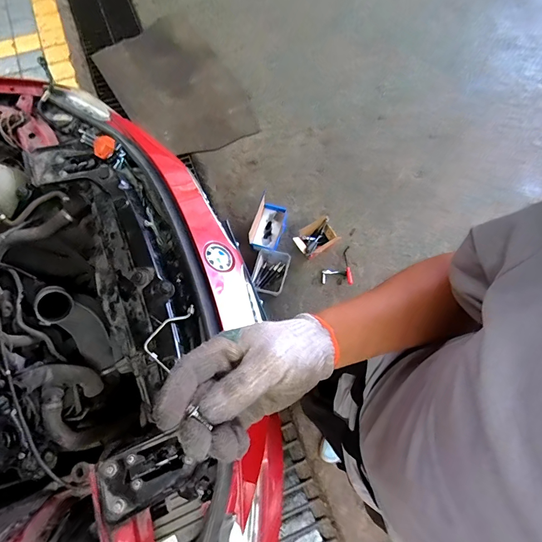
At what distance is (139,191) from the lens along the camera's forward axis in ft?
3.08

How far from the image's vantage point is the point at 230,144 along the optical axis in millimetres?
1659

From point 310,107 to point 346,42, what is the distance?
38.7 centimetres

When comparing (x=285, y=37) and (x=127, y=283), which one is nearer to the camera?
(x=127, y=283)

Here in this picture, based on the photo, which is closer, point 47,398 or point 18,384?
point 18,384

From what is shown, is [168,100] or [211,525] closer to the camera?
[211,525]

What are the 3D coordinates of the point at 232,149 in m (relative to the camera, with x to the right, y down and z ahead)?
(-0.192, -0.600, 1.667)

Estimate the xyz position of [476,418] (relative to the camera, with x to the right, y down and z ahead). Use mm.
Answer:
(137, 99, 225)

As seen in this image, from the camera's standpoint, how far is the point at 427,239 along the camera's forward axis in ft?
5.01

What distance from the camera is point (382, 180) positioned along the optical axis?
1591 millimetres

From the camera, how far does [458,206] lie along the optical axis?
1521mm

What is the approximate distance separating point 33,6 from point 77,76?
0.51m

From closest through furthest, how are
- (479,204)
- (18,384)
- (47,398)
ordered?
(18,384) < (47,398) < (479,204)

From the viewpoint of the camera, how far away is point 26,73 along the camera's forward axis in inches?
65.81

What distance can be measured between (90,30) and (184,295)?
2016mm

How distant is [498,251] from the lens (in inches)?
10.10

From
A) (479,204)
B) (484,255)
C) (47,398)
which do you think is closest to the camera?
(484,255)

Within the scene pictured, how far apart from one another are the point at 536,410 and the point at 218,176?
1619 mm

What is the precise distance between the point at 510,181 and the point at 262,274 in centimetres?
118.8

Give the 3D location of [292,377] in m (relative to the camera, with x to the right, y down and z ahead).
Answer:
(0.018, 0.087, 0.275)

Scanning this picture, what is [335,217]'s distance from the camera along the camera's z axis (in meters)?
1.58

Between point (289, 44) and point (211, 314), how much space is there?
154.4 cm

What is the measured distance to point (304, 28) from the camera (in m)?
1.66
